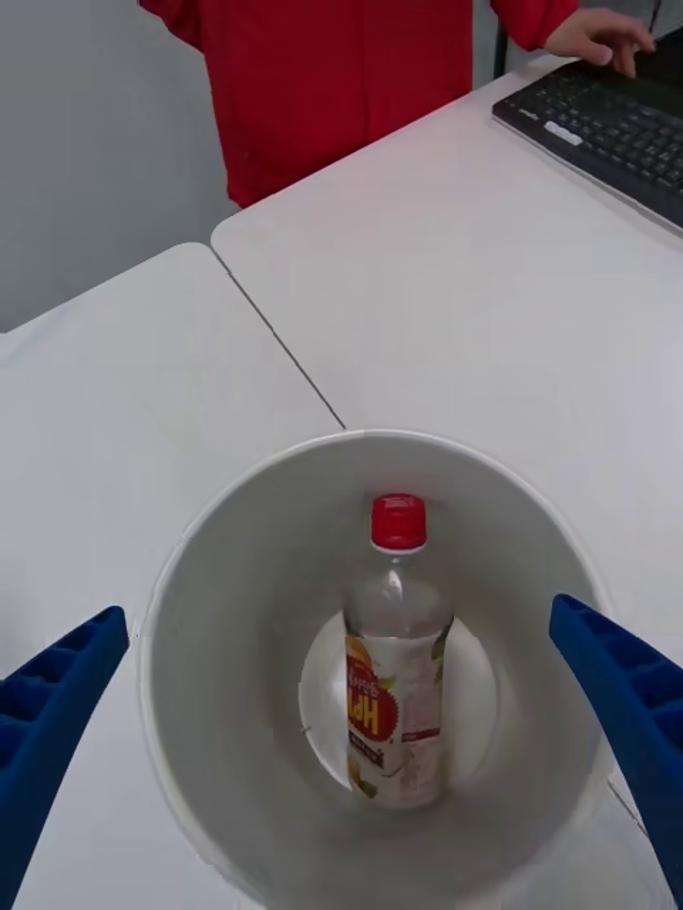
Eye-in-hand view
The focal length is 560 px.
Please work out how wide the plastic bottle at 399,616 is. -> 56 mm
